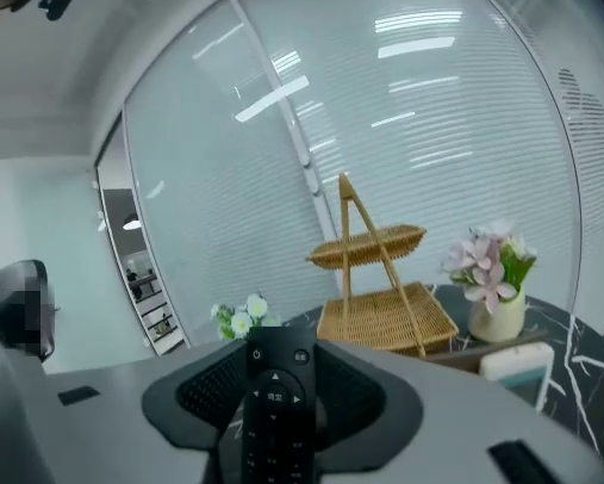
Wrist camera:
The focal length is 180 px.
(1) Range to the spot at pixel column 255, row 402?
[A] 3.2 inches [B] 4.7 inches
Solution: [A] 3.2 inches
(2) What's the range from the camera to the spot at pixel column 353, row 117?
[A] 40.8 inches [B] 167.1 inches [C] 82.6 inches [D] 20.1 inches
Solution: [D] 20.1 inches
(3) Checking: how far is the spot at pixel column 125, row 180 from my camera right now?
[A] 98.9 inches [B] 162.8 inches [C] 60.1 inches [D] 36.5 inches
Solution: [C] 60.1 inches
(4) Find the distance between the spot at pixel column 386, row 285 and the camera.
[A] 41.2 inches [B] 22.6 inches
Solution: [B] 22.6 inches
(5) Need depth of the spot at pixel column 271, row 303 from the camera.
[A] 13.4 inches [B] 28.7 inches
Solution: [B] 28.7 inches
